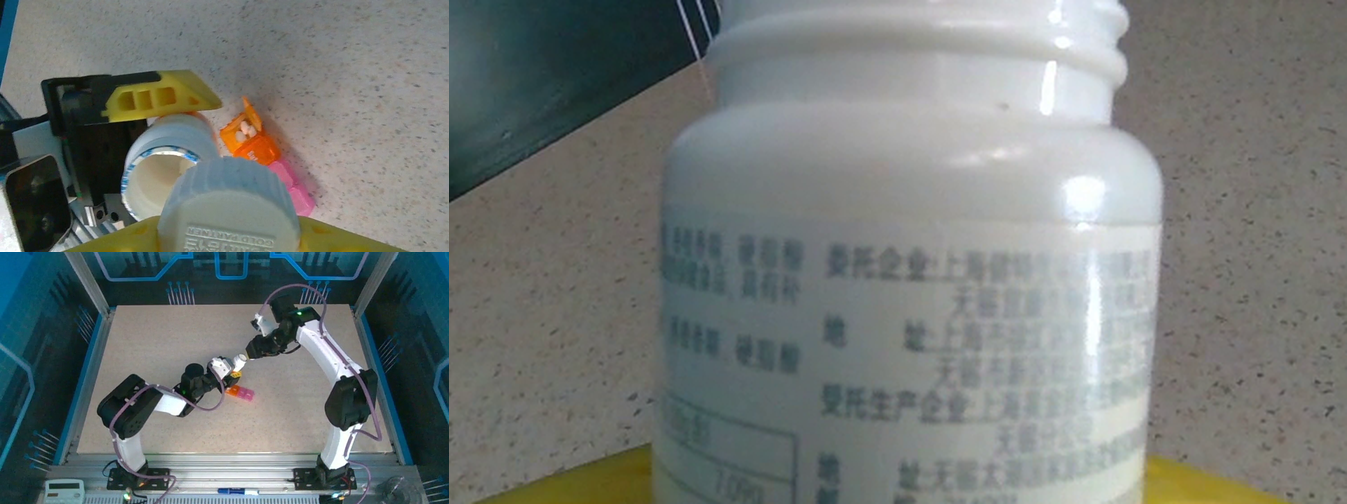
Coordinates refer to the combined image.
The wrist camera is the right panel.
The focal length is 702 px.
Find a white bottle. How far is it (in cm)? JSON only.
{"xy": [911, 291], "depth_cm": 4.7}
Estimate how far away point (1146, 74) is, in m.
0.434
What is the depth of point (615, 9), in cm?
51.8
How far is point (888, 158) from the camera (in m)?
0.048
